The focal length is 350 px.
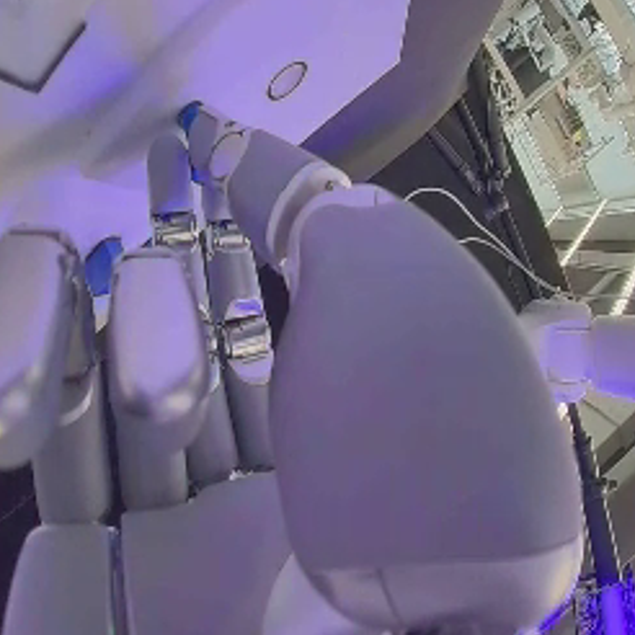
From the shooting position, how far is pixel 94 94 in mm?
83

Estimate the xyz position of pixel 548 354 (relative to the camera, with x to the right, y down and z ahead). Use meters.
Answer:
(0.322, 0.050, 0.431)

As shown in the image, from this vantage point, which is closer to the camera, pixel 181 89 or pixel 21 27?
pixel 21 27

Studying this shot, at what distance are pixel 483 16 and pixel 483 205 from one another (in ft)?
1.42

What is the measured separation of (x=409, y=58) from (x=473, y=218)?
476mm

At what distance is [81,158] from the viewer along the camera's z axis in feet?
0.34

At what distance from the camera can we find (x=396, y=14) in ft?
0.55

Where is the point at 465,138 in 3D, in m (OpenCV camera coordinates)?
(0.324, -0.301, 0.670)

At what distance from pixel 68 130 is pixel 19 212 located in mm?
39

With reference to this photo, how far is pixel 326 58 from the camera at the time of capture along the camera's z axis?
16.1cm

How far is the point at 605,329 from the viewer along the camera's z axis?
1.279 feet

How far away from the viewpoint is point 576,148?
2.52 metres

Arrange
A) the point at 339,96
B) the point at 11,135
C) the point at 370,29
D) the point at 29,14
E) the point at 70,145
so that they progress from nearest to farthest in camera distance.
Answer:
the point at 29,14 < the point at 11,135 < the point at 70,145 < the point at 370,29 < the point at 339,96

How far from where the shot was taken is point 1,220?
0.10 metres

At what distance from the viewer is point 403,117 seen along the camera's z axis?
404mm

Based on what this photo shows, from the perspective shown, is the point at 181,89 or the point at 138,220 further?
the point at 138,220

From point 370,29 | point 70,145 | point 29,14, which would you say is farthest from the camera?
point 370,29

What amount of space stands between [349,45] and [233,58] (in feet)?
0.27

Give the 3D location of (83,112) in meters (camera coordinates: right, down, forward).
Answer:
(-0.075, -0.051, 0.087)

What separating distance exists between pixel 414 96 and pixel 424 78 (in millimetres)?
34

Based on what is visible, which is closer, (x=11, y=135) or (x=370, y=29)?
(x=11, y=135)

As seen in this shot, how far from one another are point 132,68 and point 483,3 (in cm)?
29.6

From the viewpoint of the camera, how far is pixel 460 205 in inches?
25.59
